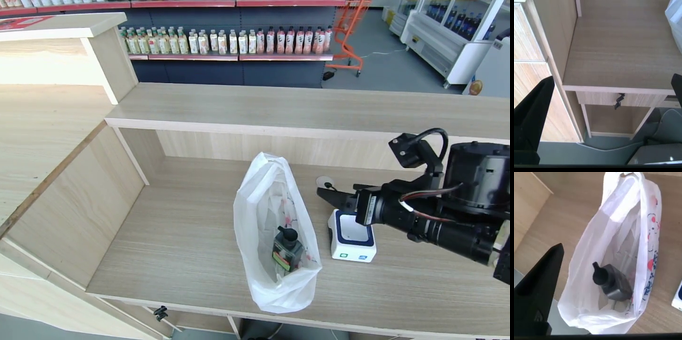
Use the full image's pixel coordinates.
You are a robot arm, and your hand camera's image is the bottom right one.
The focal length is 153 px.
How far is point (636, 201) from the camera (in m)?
0.378
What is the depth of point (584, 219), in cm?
51.5
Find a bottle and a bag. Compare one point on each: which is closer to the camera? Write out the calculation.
Bottle: pixel (612, 281), depth ≈ 27.7 cm
Bag: pixel (615, 232), depth ≈ 42.6 cm
Comparison: 27.7 < 42.6
Closer to the camera: bottle
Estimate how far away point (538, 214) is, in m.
0.617
